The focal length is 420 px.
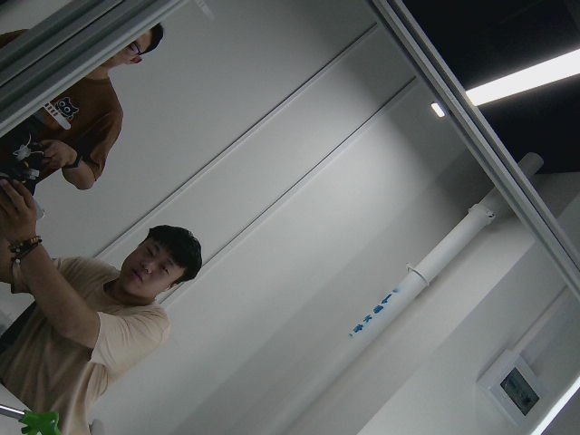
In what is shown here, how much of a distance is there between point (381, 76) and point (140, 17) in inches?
95.20

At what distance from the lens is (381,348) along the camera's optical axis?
2297 millimetres

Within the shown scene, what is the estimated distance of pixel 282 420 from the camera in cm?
218.0

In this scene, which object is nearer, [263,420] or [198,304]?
[263,420]

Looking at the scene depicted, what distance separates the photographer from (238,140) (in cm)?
244.4

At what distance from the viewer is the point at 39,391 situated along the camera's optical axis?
4.004 feet

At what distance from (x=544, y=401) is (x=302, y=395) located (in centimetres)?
122.8

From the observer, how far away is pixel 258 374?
2505 millimetres

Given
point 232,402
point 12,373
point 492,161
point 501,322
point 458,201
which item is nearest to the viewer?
point 492,161

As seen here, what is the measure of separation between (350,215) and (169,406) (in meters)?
1.540

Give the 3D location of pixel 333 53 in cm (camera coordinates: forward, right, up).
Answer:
(258.8, 25.9, 100.7)

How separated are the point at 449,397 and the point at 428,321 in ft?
1.230

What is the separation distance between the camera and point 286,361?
100.31 inches

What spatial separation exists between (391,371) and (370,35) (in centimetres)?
199.4

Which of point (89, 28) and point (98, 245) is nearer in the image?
point (89, 28)

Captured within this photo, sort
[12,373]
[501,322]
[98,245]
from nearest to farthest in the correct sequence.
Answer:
[12,373] < [501,322] < [98,245]

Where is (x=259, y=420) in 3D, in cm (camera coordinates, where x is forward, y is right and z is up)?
(250.8, -18.8, -122.7)

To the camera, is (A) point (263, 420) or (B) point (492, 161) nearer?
(B) point (492, 161)

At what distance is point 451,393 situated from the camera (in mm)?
2049

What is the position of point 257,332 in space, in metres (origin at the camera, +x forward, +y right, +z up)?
(2.501, -0.198, -0.693)

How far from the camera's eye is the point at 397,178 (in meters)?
2.714

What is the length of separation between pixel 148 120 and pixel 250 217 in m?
0.785

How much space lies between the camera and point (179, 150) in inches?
93.13
